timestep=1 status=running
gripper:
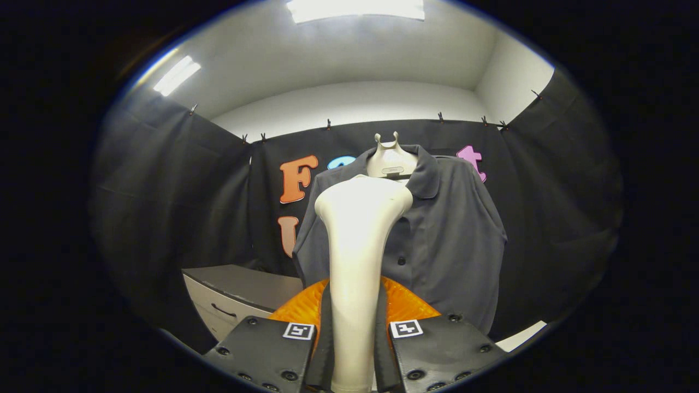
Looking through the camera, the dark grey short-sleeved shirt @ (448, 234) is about 0.324m away.
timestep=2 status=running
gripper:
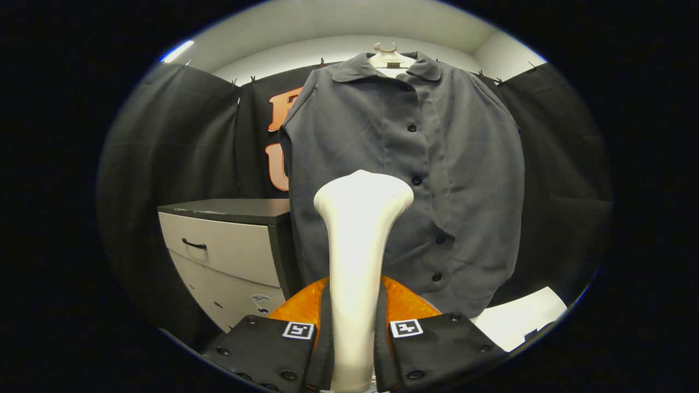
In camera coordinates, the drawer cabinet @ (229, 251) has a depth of 0.310m.
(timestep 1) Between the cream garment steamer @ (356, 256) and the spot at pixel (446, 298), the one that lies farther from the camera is the spot at pixel (446, 298).
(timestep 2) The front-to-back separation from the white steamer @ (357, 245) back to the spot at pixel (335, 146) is 0.162m.
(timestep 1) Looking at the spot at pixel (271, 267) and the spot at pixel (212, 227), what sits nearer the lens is the spot at pixel (212, 227).
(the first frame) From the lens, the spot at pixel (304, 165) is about 1.148m away.
